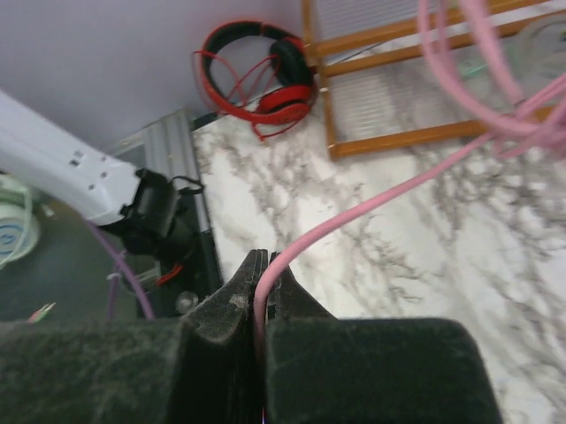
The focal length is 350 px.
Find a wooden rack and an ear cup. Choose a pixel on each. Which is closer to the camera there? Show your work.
Wooden rack: pixel (317, 50), depth ≈ 38.8 cm
Ear cup: pixel (294, 71), depth ≈ 52.9 cm
Depths: 38.8 < 52.9
Answer: wooden rack
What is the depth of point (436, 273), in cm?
39.2
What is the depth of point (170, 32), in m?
0.542
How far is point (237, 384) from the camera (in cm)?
5.6
